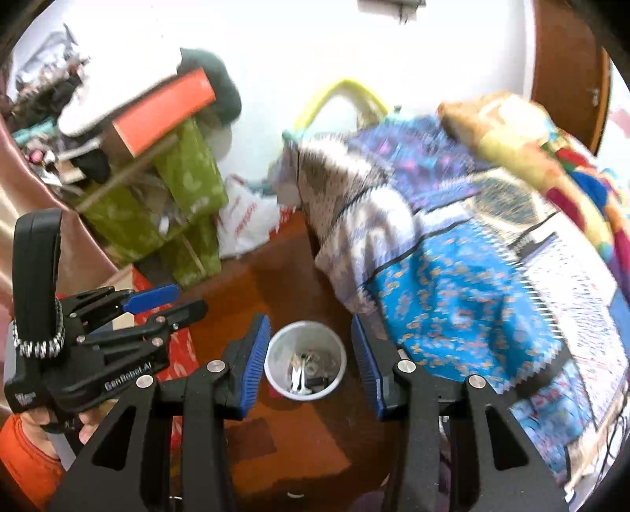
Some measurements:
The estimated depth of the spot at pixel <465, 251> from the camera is 290 mm.
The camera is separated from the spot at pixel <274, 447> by 533 mm.
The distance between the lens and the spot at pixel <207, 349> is 749 mm.
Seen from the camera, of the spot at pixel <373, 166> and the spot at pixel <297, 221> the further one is the spot at pixel <297, 221>.
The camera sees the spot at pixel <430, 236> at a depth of 313 mm.
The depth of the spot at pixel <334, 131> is 1116 mm.
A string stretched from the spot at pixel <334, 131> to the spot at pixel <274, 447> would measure 1343 mm.
